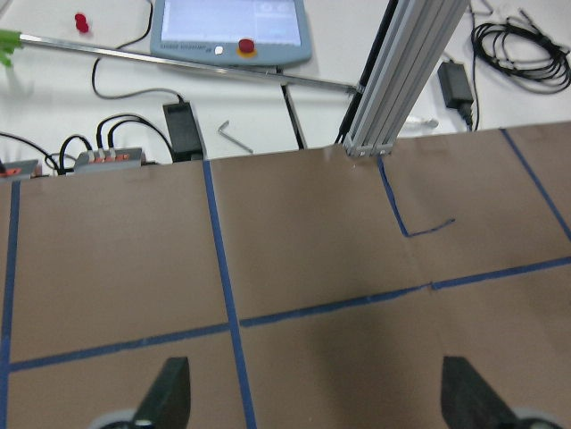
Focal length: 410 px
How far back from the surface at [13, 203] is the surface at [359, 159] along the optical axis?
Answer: 9.3 cm
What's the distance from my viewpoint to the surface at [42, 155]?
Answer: 62.1 cm
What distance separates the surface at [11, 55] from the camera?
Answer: 72.1 cm
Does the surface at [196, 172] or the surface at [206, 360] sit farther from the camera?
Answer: the surface at [196, 172]
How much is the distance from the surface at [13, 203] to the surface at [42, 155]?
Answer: 13.5 cm
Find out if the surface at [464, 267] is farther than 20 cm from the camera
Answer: yep
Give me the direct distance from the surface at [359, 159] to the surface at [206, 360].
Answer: 34.5 cm
